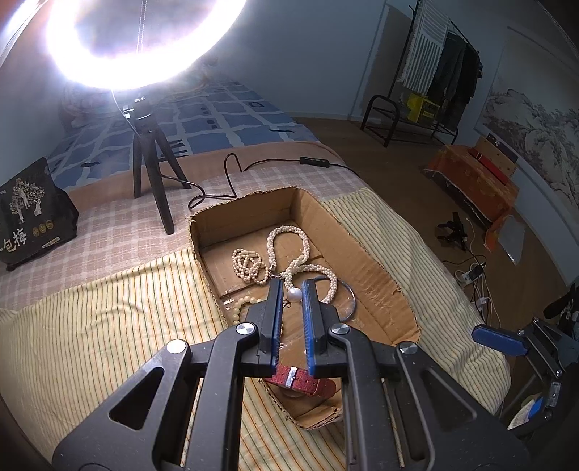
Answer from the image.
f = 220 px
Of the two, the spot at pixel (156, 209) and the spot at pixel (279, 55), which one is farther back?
the spot at pixel (279, 55)
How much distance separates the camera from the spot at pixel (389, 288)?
about 9.4 in
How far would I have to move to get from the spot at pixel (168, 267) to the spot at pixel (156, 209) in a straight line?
about 5.1 in
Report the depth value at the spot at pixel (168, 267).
about 10.2 in
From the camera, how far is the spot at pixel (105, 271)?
about 9.0 in
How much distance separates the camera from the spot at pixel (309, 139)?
about 25.3 in
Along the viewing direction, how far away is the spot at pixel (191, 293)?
about 9.6 in
